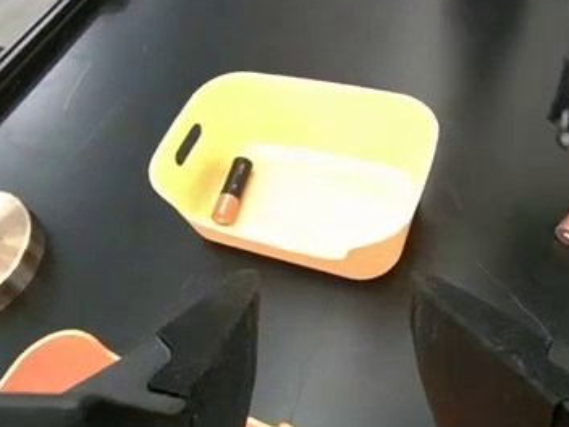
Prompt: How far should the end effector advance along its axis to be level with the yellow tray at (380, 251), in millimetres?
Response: Approximately 162 mm

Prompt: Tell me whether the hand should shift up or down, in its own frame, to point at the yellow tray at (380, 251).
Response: Down

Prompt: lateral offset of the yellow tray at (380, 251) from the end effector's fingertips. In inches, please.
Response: 1.5 in right

